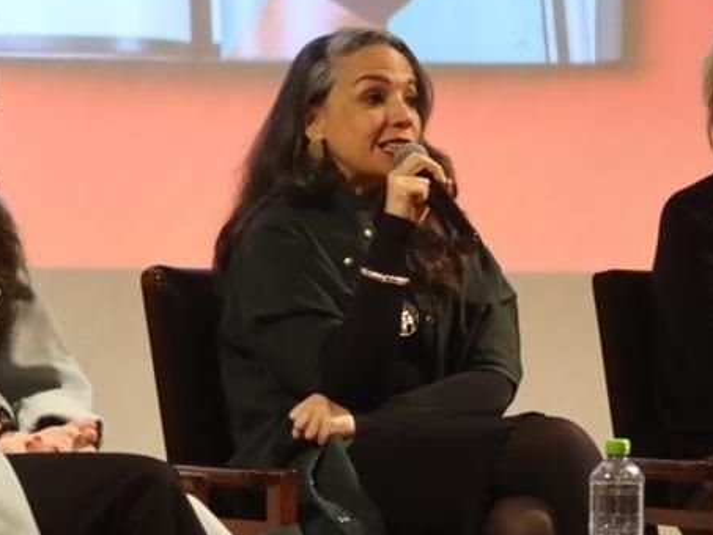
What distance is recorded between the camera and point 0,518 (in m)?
5.90

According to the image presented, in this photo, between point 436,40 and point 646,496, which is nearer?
point 646,496

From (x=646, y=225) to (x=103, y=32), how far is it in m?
1.32

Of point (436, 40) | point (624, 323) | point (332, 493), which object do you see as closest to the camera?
point (332, 493)

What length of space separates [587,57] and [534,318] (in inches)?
22.7

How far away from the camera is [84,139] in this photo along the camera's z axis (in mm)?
9061

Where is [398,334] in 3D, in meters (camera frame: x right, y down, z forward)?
(0.06, 0.10, 6.99)

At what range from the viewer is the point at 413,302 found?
720 centimetres

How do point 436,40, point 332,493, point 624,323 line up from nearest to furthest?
1. point 332,493
2. point 624,323
3. point 436,40

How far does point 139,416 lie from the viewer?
9.41 metres

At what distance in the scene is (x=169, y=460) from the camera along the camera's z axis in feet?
23.3

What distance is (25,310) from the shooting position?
265 inches

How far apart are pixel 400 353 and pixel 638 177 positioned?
8.28ft

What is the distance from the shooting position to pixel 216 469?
6.62 m

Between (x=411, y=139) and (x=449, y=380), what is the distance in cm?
43

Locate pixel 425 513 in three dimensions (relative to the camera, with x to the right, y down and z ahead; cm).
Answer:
(10, 34, 651)

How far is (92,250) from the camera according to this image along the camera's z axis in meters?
9.17

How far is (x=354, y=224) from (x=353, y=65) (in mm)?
258

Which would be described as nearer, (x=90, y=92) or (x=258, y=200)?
(x=258, y=200)

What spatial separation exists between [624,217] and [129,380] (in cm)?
107

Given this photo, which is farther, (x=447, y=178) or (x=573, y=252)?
(x=573, y=252)

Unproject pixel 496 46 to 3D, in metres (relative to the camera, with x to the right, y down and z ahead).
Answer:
(0.28, -0.44, 9.31)

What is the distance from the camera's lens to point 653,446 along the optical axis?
7740 mm
